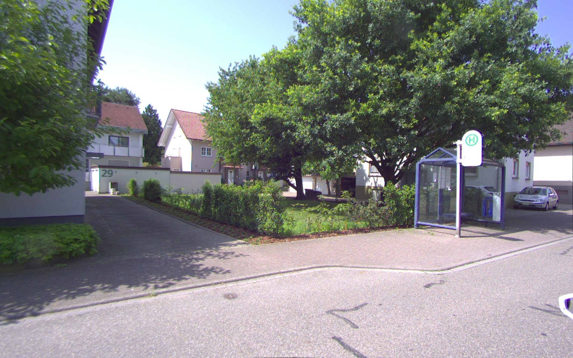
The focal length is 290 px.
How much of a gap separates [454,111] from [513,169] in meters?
16.1

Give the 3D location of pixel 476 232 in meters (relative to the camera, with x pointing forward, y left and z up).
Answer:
(8.95, -5.72, -1.50)

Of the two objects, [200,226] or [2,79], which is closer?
[2,79]

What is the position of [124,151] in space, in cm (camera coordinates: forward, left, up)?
(3246, 1815, 318)

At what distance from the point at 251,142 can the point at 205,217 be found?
9.37 metres

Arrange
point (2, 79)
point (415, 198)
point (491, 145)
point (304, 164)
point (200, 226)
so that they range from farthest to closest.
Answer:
point (304, 164) → point (491, 145) → point (415, 198) → point (200, 226) → point (2, 79)

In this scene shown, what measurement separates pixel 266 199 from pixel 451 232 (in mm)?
5605

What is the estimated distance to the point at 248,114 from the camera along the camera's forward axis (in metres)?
16.8

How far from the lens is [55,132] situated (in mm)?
5415

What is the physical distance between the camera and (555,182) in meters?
27.4

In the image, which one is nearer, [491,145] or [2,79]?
[2,79]

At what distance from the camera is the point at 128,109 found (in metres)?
37.2

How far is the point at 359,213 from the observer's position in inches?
353

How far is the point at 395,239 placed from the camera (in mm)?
7639

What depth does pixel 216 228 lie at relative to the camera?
8.51 meters

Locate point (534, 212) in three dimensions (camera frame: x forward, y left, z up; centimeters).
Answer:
(1521, -1270, -158)

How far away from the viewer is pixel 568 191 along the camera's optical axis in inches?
1051

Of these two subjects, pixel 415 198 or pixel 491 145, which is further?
pixel 491 145

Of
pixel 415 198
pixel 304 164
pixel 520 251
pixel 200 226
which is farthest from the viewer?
pixel 304 164

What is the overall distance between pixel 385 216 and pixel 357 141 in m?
3.07

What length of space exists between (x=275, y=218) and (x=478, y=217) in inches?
397

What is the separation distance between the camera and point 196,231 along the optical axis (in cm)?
806

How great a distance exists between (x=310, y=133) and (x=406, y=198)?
4492mm
